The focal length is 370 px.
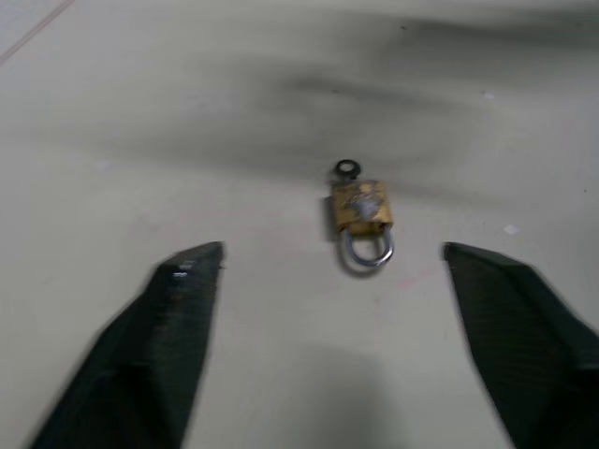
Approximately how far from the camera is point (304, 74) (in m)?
0.21

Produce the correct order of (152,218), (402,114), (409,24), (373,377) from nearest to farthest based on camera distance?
1. (373,377)
2. (152,218)
3. (402,114)
4. (409,24)

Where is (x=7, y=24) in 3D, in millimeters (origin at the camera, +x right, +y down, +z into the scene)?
(-188, -130, 234)

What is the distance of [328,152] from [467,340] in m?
0.11

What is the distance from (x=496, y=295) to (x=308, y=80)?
0.558ft

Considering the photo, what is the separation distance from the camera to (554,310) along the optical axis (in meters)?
0.07

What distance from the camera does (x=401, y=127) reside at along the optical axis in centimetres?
19.1

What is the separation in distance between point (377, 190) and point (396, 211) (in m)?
0.01

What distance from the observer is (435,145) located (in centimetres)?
18.5

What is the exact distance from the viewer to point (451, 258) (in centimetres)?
9.8

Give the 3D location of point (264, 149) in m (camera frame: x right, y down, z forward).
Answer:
(-0.017, -0.037, 0.177)

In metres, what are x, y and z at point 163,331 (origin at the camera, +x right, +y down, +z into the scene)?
(-0.024, 0.018, 0.064)

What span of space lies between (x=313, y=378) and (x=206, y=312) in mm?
47

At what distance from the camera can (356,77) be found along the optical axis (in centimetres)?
21.5

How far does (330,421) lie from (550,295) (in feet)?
0.23

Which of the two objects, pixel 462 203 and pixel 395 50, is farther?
pixel 395 50

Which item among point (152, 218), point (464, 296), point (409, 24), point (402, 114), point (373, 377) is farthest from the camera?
point (409, 24)

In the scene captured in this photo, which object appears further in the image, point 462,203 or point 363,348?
point 462,203

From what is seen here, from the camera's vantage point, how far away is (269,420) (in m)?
0.10

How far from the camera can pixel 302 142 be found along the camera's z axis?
18.1 centimetres

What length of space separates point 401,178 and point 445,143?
1.43 inches

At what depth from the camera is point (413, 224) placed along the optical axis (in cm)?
15.6

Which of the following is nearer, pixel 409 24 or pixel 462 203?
pixel 462 203
